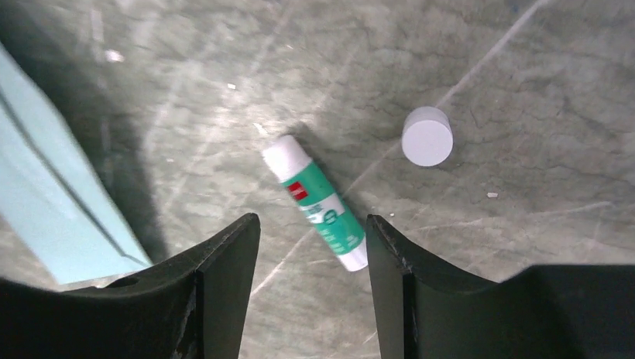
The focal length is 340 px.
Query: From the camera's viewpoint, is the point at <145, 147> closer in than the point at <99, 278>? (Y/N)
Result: Y
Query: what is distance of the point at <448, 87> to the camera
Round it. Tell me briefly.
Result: 6 inches, roughly.
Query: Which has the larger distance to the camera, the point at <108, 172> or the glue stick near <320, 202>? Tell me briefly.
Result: I think the point at <108, 172>.
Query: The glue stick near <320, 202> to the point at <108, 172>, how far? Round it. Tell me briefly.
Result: About 6 inches apart.
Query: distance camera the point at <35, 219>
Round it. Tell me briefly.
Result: It's 10 inches away.
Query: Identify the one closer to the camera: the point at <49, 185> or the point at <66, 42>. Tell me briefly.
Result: It looks like the point at <66, 42> is nearer.
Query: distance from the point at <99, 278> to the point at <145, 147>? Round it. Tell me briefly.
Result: Estimated: 6 inches.
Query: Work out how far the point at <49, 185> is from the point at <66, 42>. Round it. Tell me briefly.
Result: Approximately 4 inches.
